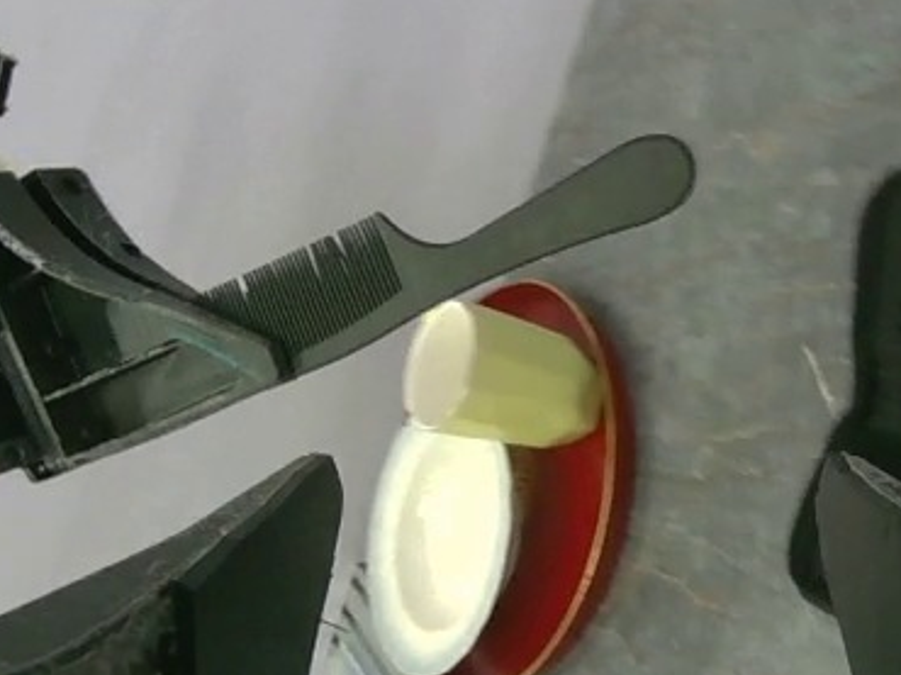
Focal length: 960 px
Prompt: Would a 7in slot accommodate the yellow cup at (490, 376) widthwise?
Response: yes

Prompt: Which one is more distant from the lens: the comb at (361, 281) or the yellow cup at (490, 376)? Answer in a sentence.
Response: Between the comb at (361, 281) and the yellow cup at (490, 376), the more distant from the lens is the yellow cup.

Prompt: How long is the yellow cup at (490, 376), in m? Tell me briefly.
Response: Along its longest axis, the yellow cup at (490, 376) measures 0.127m.

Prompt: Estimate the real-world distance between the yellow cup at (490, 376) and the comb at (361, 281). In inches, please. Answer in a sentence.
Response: distance from the yellow cup at (490, 376) to the comb at (361, 281) is roughly 11.5in

